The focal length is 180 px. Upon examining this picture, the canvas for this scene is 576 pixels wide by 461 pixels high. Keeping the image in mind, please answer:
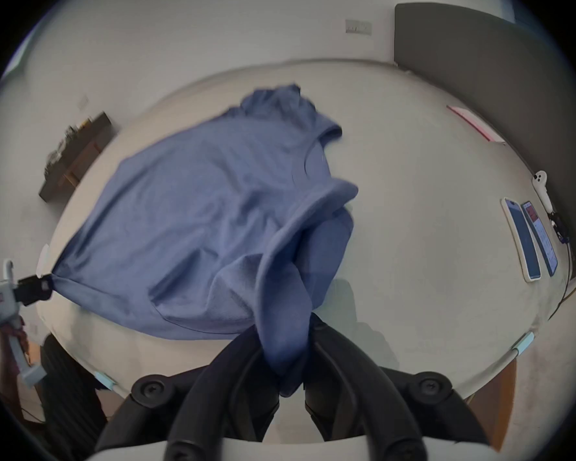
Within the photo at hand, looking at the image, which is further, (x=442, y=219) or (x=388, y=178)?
(x=388, y=178)

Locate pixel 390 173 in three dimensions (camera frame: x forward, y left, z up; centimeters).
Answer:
(22.9, -14.5, 8.2)

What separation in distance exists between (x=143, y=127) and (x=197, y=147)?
68.6cm

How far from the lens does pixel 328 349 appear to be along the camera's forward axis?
6.7cm

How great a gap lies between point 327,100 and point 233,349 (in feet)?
1.669

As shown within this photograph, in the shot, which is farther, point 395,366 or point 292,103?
point 292,103

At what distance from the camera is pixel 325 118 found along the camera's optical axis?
291 mm

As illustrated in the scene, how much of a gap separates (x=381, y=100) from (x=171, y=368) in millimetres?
683

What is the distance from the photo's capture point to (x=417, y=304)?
0.144 m

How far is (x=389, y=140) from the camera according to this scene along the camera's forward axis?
269 mm

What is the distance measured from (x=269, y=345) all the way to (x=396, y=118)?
0.460 m

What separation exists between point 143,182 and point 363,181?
42.5 centimetres

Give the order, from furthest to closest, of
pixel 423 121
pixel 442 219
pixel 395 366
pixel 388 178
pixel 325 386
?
pixel 423 121, pixel 388 178, pixel 442 219, pixel 395 366, pixel 325 386

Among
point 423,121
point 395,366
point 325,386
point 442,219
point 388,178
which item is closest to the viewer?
point 325,386

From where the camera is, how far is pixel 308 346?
7.7 cm

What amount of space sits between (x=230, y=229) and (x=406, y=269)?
0.659 ft

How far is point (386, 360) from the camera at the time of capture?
124 mm

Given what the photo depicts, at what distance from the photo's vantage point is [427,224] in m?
0.183

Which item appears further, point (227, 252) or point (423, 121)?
point (423, 121)

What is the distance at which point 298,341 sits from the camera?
0.255 feet

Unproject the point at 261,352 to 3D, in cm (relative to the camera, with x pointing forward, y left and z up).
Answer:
(6.9, 1.2, -5.4)

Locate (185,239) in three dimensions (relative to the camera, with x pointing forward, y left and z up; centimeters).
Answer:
(20.8, 12.7, -1.0)

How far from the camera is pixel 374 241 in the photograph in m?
0.184
